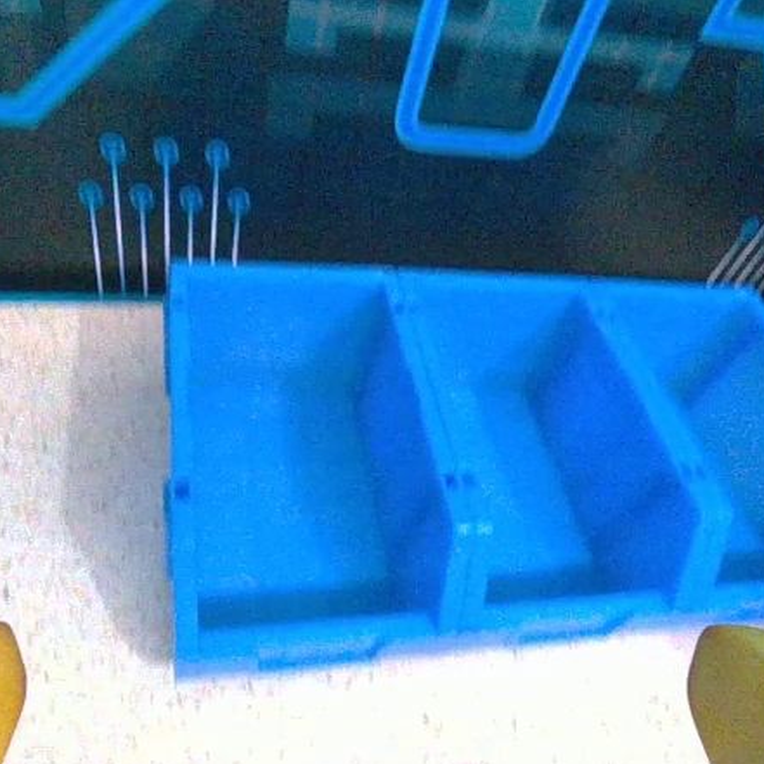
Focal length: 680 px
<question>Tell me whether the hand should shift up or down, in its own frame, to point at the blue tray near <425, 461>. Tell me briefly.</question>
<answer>Go down.</answer>
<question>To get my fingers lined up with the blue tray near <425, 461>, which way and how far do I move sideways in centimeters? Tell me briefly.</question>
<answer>Roughly 4.2 cm right for the blue tray near <425, 461>.</answer>
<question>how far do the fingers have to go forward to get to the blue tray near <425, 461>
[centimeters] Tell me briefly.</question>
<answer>Approx. 27.5 cm.</answer>
